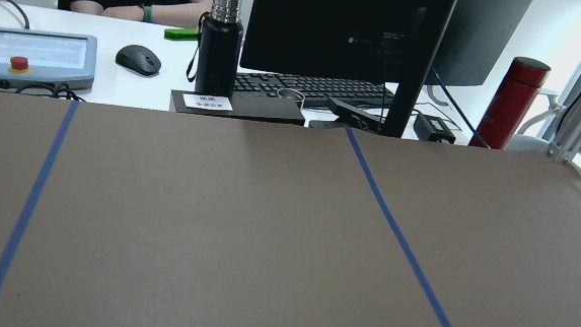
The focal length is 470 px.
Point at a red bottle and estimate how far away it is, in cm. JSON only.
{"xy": [525, 76], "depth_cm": 78.7}
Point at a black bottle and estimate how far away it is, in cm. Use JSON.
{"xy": [221, 34], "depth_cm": 76.5}
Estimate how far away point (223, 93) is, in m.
0.827
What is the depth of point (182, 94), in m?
0.784
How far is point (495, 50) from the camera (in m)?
0.881
